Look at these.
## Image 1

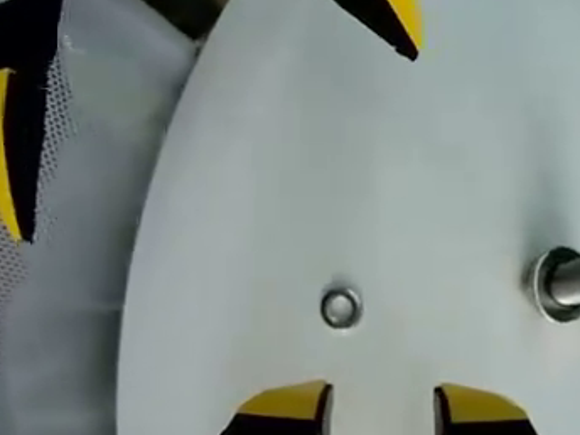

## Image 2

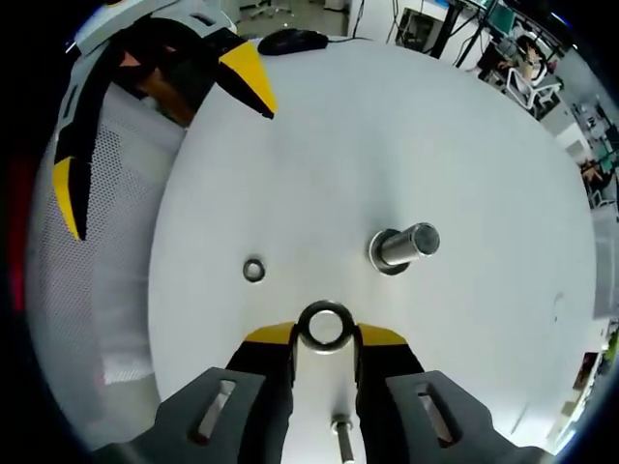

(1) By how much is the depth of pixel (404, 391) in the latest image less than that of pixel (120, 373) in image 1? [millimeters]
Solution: 124 mm
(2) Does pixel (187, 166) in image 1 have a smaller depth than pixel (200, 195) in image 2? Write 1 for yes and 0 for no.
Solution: 0
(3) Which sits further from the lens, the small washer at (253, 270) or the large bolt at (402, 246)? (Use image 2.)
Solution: The small washer
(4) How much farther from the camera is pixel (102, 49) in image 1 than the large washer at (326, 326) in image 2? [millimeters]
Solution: 35 mm
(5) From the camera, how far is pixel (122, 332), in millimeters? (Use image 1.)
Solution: ~177 mm
